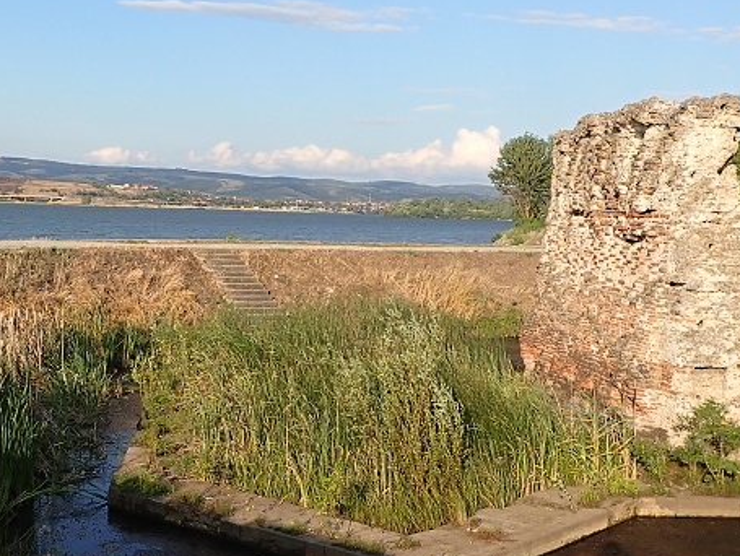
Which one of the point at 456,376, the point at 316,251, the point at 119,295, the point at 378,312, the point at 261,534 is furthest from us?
the point at 316,251

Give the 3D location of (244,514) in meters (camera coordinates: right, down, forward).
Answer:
(-1.19, 2.26, 9.29)

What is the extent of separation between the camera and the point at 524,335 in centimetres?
1351

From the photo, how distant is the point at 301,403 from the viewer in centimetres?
1042

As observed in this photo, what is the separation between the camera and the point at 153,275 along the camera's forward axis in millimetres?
22607

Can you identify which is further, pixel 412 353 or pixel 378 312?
pixel 378 312

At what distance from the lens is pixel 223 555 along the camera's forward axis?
8.90 meters

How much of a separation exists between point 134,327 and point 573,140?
33.0ft

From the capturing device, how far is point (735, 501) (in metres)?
10.1

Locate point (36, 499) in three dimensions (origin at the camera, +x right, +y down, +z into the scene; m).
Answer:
(-3.58, 2.38, 10.33)

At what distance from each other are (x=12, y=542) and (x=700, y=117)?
27.5ft

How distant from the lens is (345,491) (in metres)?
9.47

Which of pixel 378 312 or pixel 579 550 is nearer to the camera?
pixel 579 550

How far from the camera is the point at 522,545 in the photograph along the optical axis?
8.68m

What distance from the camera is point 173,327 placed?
15986 mm

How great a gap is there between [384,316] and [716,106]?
462cm

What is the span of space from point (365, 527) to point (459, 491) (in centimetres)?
113

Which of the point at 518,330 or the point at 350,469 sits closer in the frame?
the point at 350,469

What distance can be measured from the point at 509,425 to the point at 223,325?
4.77 m

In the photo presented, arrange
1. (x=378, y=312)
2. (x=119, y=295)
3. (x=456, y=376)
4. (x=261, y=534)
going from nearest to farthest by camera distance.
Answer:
(x=261, y=534), (x=456, y=376), (x=378, y=312), (x=119, y=295)

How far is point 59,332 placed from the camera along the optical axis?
657 inches

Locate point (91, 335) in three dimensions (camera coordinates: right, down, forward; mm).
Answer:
(-4979, 1034, 17477)

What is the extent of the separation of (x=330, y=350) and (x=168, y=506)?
2.76 meters
